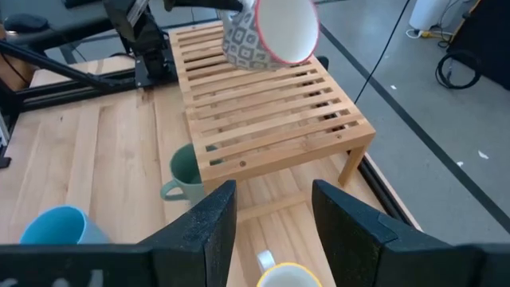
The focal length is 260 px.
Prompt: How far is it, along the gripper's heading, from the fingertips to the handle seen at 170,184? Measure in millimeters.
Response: About 277 millimeters.

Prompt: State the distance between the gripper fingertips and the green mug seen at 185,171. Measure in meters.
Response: About 0.374 meters.

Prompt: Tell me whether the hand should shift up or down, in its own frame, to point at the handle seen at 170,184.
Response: Down.

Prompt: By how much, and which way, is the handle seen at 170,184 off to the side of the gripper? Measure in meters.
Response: 0.146 meters to the left.

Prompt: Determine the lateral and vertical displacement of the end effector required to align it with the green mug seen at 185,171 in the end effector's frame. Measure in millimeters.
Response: 132 millimeters to the left / 150 millimeters down.

